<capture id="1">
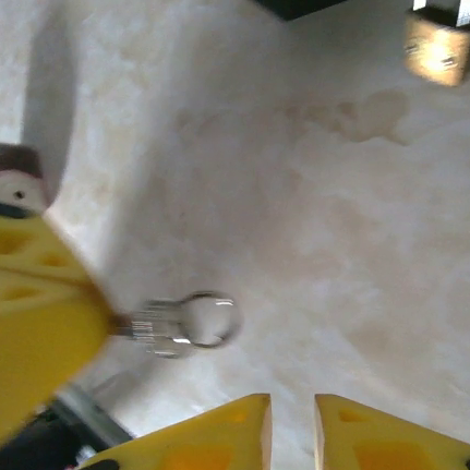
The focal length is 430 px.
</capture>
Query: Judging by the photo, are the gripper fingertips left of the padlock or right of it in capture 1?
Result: Left
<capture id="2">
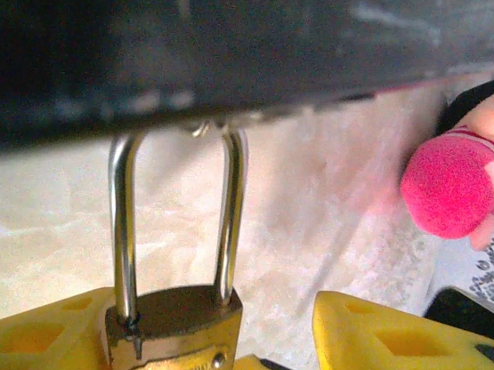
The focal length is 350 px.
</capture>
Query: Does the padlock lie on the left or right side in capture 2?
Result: Left
